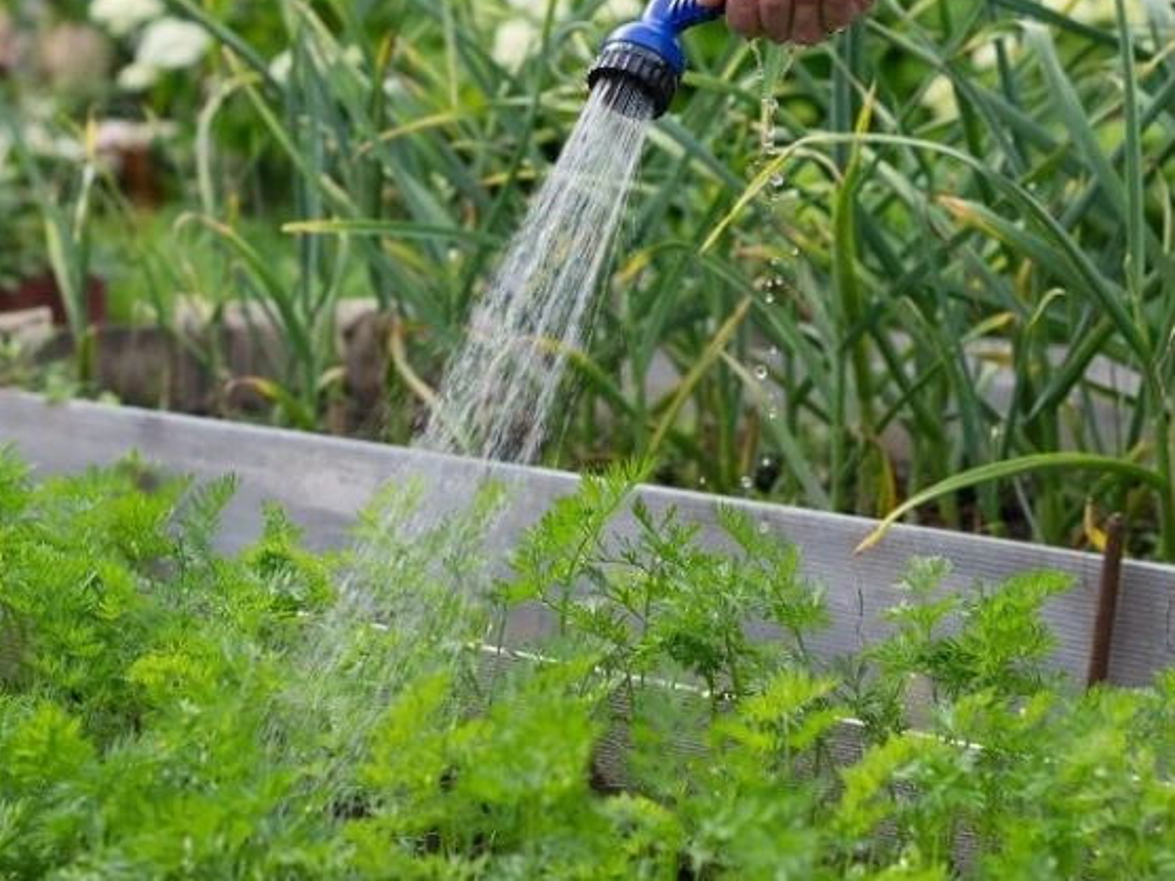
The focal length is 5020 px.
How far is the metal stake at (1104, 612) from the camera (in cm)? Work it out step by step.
Edges: (1118, 514), (1095, 686)
Real size: about 15.2 cm
Size in the image = sqrt((1118 - 1095)^2 + (686 - 514)^2) = 174 px
Depth = focal length * real size / size in the image = 5020 * 15.2 / 174 = 438.5 cm
